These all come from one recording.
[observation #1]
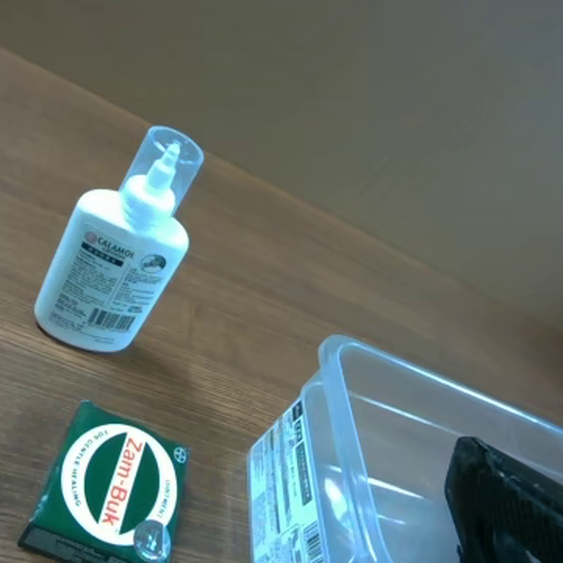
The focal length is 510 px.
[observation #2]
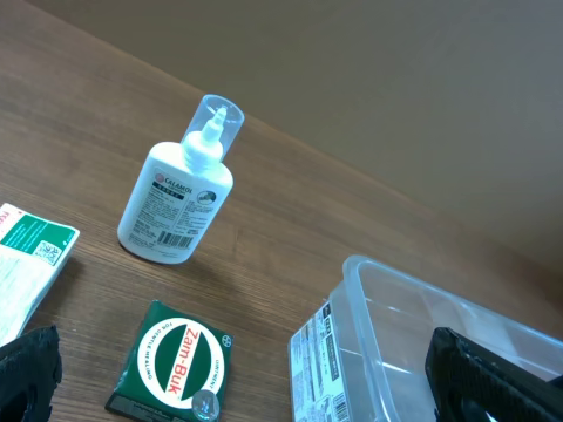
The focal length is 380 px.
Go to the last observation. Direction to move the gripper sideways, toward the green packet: left.
